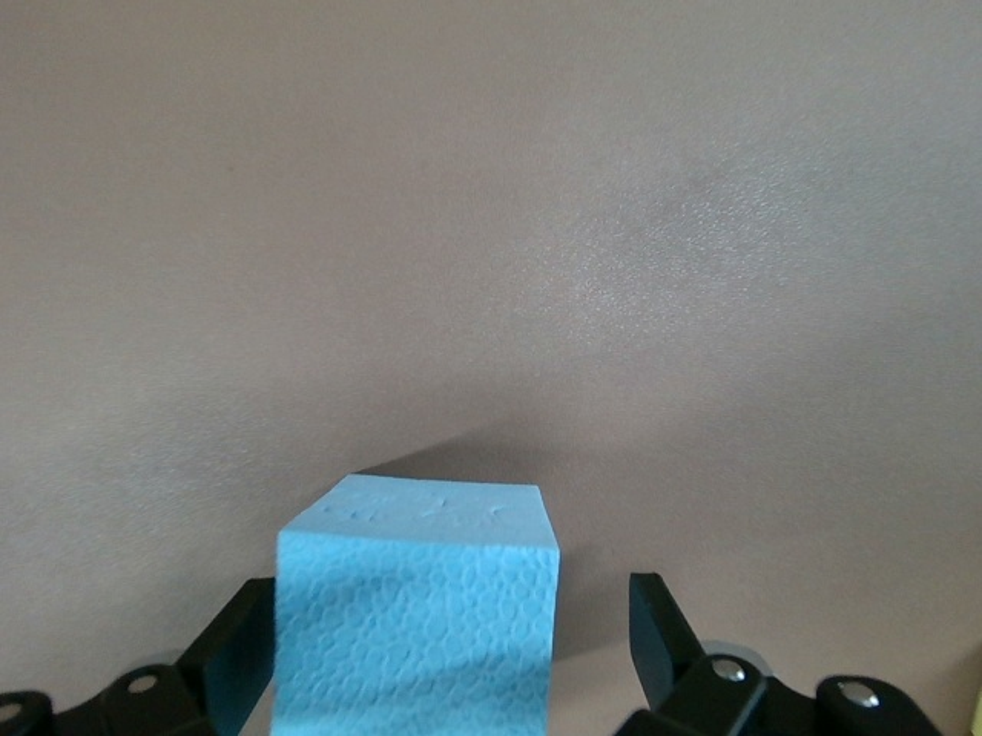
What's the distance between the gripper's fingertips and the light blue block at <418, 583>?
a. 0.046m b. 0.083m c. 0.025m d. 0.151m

a

